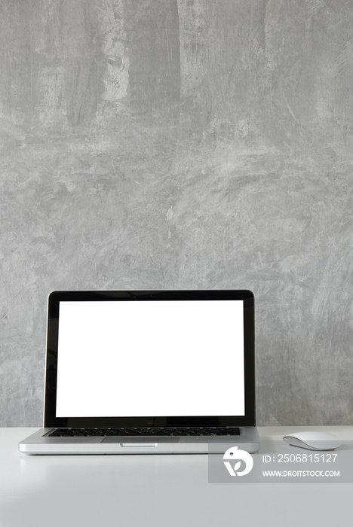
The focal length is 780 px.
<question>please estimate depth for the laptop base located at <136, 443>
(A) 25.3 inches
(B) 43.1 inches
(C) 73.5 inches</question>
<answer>(B) 43.1 inches</answer>
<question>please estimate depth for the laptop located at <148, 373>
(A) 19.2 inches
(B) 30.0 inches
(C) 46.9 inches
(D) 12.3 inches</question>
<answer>(C) 46.9 inches</answer>
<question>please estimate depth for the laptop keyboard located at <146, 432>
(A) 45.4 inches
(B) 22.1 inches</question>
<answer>(A) 45.4 inches</answer>
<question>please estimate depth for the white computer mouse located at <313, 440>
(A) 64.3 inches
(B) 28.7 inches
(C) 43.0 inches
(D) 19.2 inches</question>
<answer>(C) 43.0 inches</answer>
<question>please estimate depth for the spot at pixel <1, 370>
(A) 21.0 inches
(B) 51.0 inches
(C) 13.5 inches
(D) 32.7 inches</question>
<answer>(B) 51.0 inches</answer>
